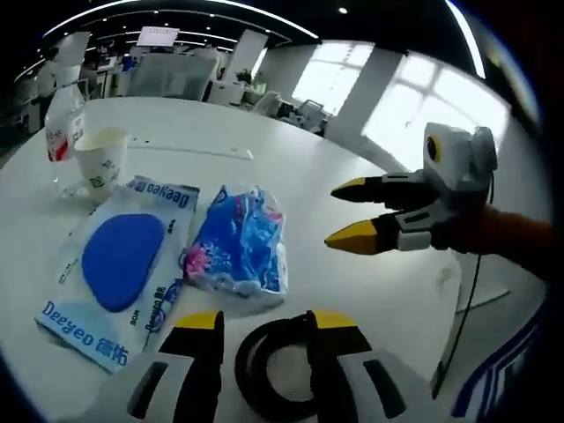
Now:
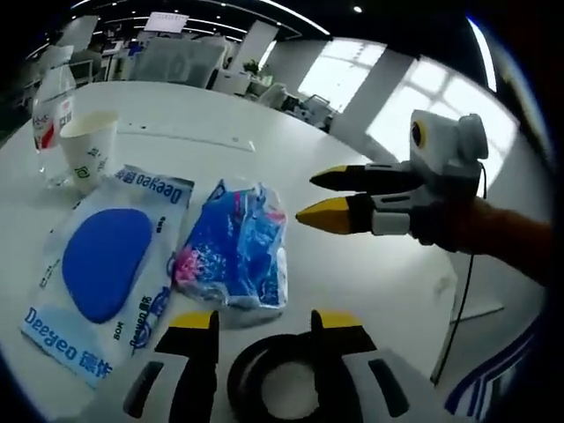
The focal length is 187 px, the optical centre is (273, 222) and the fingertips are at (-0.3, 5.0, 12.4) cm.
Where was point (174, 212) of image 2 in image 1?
[182, 215]
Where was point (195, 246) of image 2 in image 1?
[203, 243]
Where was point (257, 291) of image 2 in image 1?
[259, 279]
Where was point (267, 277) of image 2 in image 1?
[268, 268]
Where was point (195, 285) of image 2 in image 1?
[204, 276]
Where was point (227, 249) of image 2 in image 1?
[232, 245]
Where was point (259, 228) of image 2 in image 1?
[259, 226]
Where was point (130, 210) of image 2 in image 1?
[143, 214]
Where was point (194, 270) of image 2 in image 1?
[203, 263]
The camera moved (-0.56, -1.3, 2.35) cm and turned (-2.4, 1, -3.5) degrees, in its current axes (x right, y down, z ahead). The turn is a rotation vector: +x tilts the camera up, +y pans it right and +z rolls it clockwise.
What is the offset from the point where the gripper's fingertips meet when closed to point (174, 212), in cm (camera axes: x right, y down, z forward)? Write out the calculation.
In image 1: (182, 215)
Lens distortion: small
With the camera's turn undone = (182, 215) rotated by (2.4, -1, 3.5) degrees = (178, 201)
Shift in y = 201 − 212 = -11 px
Pixels from centre = 201 − 222 = -21 px
Depth = (focal length × move down − pixels from centre × move ahead) ÷ shift = (187 × (-1.3) − (-21) × 2.35) ÷ (-11) = (-243.1 − (-49.35)) ÷ (-11) = -193.75 ÷ (-11) = 17.6 cm
Right of the camera ≈ -10.4 cm
Down from the camera ≈ -1.0 cm
Offset = (right, down, depth) − fingertips = (-10.4, -1.0, 17.6) − (-0.3, 5.0, 12.4) = (-10.1, -6.0, 5.2) cm
Is that point where the fingertips would close? no
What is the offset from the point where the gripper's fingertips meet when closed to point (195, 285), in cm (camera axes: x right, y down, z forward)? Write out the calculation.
In image 1: (204, 276)
Lens distortion: too large to triangulate
Depth by eye ≈ 13.9 cm
Right of the camera ≈ -6.5 cm
Down from the camera ≈ 5.2 cm
Offset = (right, down, depth) − fingertips = (-6.5, 5.2, 13.9) − (-0.3, 5.0, 12.4) = (-6.2, 0.2, 1.5) cm
Is that point where the fingertips would close? no
